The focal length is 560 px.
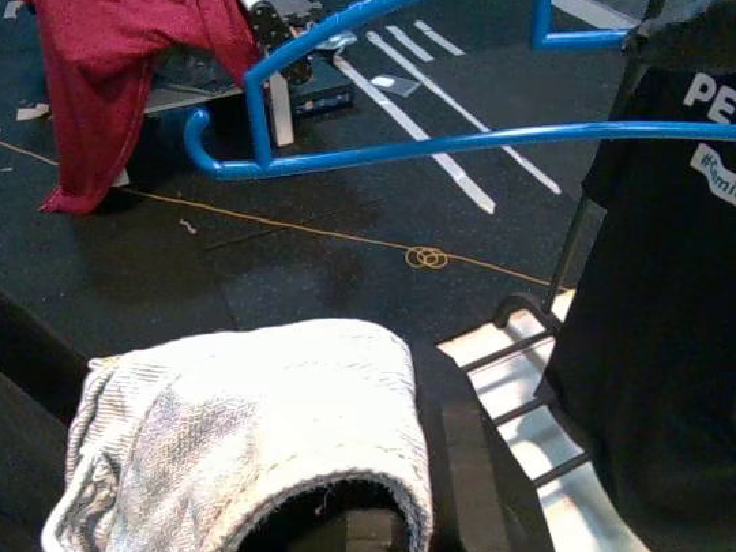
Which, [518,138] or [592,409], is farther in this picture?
[592,409]

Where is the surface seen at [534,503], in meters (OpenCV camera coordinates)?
(0.021, 0.029, 0.069)

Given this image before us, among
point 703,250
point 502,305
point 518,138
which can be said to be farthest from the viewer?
point 502,305

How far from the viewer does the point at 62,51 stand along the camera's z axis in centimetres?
103.9

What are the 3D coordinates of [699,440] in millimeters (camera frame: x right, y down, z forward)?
(386, 192, 640)

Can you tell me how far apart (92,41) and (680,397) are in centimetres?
113.4

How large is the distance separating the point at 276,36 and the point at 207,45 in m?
0.145

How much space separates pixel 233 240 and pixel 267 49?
0.403 metres

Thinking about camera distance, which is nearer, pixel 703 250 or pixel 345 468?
pixel 345 468

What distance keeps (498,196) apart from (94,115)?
916 mm

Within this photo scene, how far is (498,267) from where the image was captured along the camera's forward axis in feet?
3.965

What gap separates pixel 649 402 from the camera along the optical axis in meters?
0.699

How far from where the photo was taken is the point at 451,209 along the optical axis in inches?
52.51

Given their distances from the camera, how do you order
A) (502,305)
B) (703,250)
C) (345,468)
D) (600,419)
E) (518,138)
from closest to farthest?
(345,468)
(518,138)
(703,250)
(600,419)
(502,305)

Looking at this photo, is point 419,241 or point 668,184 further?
point 419,241

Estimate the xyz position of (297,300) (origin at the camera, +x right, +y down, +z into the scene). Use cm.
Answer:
(-14.3, 5.1, 112.3)

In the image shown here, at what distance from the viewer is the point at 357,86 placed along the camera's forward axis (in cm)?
170.7

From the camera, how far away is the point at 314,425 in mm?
64

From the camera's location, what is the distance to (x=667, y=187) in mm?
627

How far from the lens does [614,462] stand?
78.0 centimetres

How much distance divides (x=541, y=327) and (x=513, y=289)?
4.27 inches

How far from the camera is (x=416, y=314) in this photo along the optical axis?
1113mm

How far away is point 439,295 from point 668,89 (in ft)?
2.014
